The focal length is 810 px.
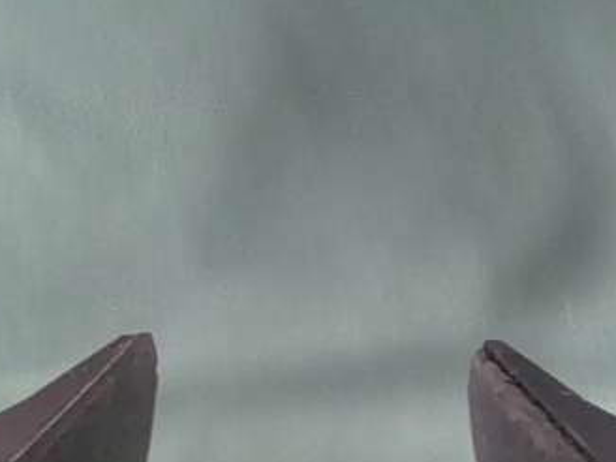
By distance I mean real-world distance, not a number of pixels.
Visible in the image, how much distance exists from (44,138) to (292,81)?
0.182 feet

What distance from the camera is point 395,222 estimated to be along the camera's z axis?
16.2 centimetres

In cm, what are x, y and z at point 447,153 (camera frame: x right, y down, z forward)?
(2.6, -1.5, 15.3)

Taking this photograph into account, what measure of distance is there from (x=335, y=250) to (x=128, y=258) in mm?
47

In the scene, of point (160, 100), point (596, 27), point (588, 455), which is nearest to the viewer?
point (588, 455)

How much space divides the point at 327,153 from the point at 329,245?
2.0 centimetres

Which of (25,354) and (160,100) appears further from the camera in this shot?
(25,354)

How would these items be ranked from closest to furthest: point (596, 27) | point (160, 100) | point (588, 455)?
point (588, 455) → point (596, 27) → point (160, 100)

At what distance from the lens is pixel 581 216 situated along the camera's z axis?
0.504 feet

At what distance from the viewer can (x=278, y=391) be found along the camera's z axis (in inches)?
7.32

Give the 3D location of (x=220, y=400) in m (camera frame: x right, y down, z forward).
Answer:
(-0.021, 0.040, 0.191)

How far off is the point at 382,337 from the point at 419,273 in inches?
0.70

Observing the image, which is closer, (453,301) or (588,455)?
(588,455)

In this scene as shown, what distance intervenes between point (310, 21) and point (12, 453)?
0.092m

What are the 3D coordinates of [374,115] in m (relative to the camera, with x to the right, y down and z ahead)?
(0.013, -0.022, 0.153)

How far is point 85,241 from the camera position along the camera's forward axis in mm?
179

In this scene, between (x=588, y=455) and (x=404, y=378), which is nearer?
(x=588, y=455)

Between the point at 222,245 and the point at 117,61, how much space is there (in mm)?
43

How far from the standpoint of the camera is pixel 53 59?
162mm

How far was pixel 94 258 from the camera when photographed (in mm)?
181

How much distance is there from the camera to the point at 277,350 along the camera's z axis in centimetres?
18.1

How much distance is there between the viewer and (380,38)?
0.147 m

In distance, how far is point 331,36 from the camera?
0.487 feet
